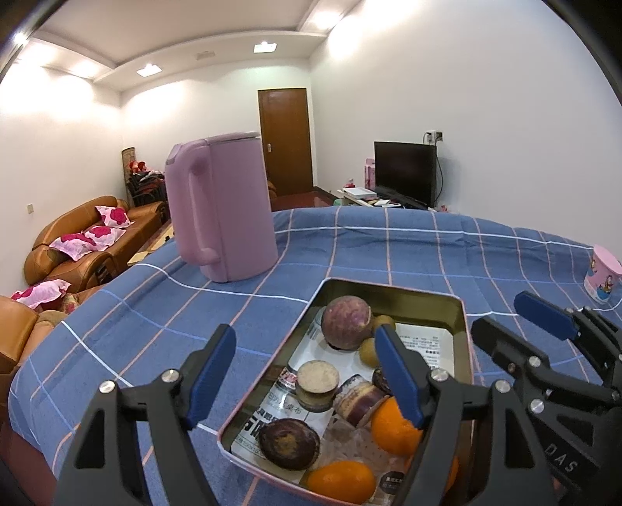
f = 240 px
distance from camera to the tin at (x=460, y=311) (m): 0.193
front-most of point (x=470, y=201), point (x=328, y=449): point (x=328, y=449)
camera depth of point (x=310, y=322) (m): 0.235
lens-to-point (x=364, y=414) distance (m): 0.132
distance camera to point (x=149, y=140) (m): 3.084
distance from camera to point (x=173, y=327) (m): 0.252
point (x=391, y=195) range from camera (m): 1.848
est. distance point (x=328, y=449) to the tin at (x=460, y=311) (m): 0.171
